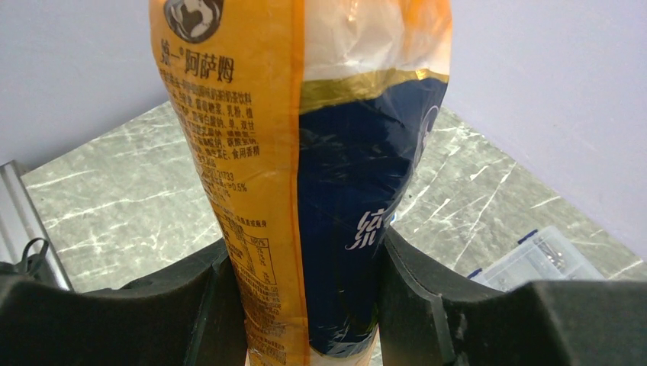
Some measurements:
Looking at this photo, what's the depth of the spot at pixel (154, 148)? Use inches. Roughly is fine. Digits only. 24
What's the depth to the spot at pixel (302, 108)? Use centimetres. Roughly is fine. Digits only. 6
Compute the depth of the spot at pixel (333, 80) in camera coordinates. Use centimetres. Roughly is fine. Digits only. 6
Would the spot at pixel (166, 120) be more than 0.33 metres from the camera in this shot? yes
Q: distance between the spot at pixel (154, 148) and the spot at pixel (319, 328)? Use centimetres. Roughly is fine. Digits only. 61
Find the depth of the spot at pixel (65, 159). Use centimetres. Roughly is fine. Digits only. 59
